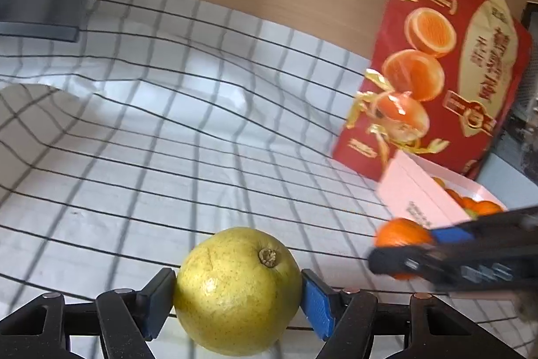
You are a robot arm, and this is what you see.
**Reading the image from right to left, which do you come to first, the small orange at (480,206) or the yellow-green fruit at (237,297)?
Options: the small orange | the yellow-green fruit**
the small orange

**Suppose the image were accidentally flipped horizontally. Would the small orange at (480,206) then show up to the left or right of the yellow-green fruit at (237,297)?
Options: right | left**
left

